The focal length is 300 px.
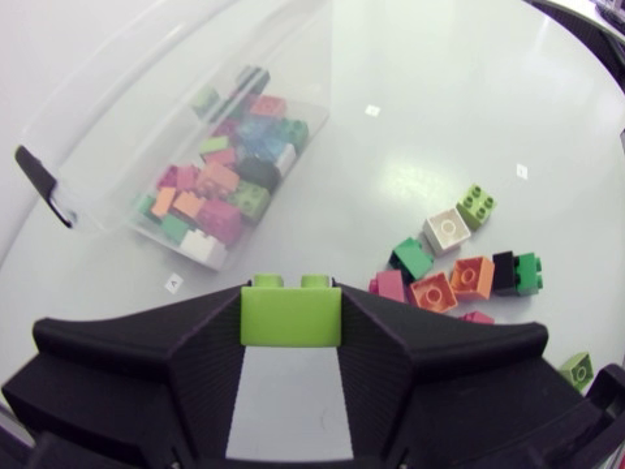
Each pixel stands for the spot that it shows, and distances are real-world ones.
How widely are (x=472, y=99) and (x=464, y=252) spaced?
0.218m

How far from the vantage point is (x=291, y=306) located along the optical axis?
0.314ft

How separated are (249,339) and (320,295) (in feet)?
0.093

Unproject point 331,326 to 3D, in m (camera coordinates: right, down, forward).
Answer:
(0.007, 0.031, 0.096)

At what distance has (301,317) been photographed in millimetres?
95

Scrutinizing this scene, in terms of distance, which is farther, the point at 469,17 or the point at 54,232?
the point at 469,17

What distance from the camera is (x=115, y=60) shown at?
0.196 meters

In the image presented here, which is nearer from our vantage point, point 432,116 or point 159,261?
point 159,261

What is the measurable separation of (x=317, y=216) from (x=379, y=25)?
392 millimetres

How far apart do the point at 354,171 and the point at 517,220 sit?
0.182m

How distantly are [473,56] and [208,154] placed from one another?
44.7 centimetres

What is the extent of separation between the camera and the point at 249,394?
8.67 inches

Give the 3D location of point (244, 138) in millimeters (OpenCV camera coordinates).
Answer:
(-46, -65, 190)

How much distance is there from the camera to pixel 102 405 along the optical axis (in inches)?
1.30

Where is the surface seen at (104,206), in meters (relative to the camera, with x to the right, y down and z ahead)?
(-0.084, -0.010, 0.098)

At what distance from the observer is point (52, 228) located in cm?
32.4

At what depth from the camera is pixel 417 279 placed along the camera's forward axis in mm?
214

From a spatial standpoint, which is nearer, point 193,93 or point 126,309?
point 193,93

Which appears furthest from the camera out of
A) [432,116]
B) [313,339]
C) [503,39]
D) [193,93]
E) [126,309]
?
[503,39]

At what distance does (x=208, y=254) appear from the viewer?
231 millimetres

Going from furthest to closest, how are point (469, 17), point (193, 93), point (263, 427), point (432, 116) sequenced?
1. point (469, 17)
2. point (432, 116)
3. point (263, 427)
4. point (193, 93)

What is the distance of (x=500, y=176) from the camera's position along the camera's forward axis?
0.273 meters

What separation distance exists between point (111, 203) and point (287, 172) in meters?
0.210
